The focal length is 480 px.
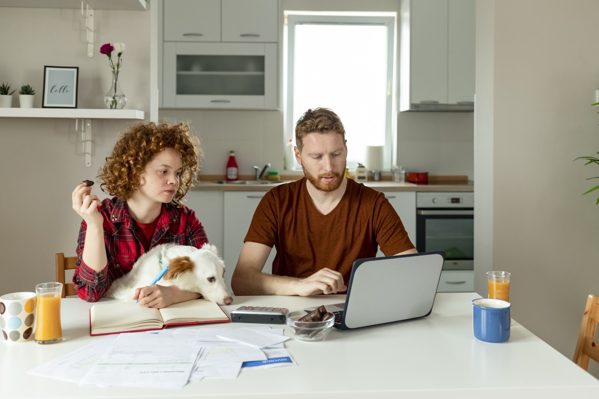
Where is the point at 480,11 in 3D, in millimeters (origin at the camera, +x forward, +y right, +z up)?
(2266, 857, 889)

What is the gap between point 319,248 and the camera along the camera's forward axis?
1.73m

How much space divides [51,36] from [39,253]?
1.01 meters

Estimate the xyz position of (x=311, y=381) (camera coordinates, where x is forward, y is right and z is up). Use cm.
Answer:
(88, 2, -33)

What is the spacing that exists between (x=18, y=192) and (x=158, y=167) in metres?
1.13

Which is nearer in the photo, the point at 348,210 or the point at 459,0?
the point at 348,210

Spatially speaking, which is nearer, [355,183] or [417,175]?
[355,183]

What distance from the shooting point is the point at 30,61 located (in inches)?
86.2

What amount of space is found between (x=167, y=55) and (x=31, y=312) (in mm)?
2899

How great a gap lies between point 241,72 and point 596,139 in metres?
2.45

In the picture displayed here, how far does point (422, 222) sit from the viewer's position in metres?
3.45

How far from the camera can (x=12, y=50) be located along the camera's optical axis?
2.18 meters

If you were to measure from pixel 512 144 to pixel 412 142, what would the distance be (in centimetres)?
190

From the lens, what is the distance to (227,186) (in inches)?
133

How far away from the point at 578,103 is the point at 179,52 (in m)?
2.69

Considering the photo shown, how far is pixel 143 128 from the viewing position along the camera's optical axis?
1.62m

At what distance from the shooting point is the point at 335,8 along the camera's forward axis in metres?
3.96

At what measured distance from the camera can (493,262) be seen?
7.23 ft

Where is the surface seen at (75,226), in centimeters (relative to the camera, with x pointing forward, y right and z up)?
(228, -107, -13)

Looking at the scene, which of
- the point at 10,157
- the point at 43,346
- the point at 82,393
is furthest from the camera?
the point at 10,157

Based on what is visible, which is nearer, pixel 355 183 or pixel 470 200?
pixel 355 183

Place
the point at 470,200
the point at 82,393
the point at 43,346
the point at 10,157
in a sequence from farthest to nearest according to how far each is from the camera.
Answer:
1. the point at 470,200
2. the point at 10,157
3. the point at 43,346
4. the point at 82,393

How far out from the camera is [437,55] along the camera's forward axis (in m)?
3.65
